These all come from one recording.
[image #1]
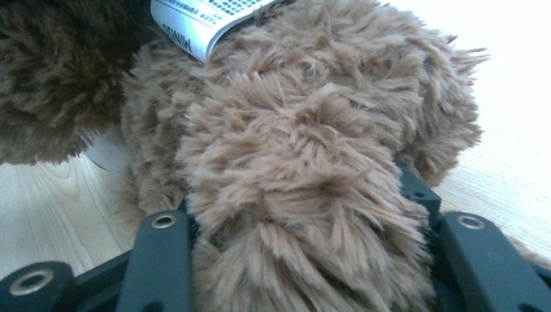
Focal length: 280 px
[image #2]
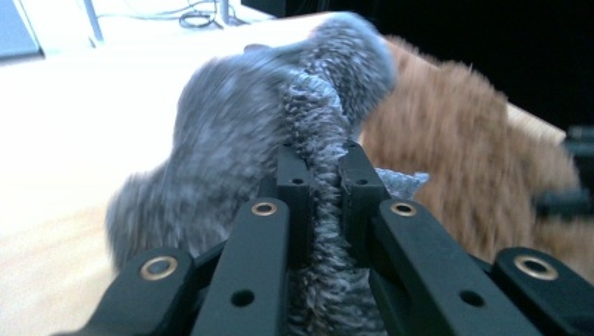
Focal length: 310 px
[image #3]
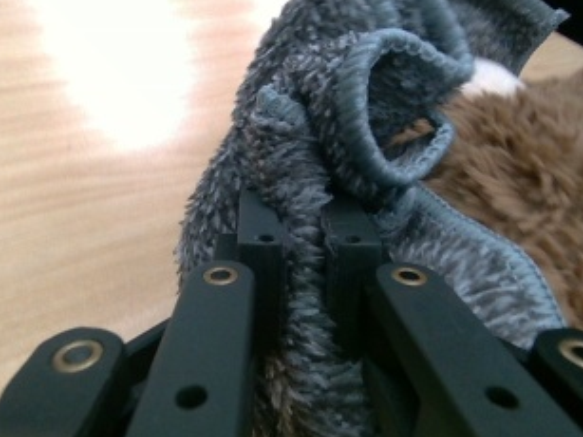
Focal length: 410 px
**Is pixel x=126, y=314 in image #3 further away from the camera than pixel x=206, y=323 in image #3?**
yes

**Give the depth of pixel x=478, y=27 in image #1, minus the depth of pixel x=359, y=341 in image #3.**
210 millimeters

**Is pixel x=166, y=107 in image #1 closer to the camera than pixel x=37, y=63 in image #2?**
yes

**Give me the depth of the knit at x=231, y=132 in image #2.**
107 millimeters

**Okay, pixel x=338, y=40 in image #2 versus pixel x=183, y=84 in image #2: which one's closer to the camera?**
pixel x=338, y=40 in image #2

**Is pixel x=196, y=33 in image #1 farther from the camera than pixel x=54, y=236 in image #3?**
no

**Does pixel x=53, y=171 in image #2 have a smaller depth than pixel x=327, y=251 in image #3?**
no

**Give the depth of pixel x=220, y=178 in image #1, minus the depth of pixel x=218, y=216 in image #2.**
-31 millimeters

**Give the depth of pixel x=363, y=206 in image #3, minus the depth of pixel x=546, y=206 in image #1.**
-29 millimeters

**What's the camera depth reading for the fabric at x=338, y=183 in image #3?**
104 millimeters

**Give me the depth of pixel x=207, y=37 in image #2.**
482 millimeters

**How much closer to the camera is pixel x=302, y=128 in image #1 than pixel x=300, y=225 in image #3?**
23 millimeters

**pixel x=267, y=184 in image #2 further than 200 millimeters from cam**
no

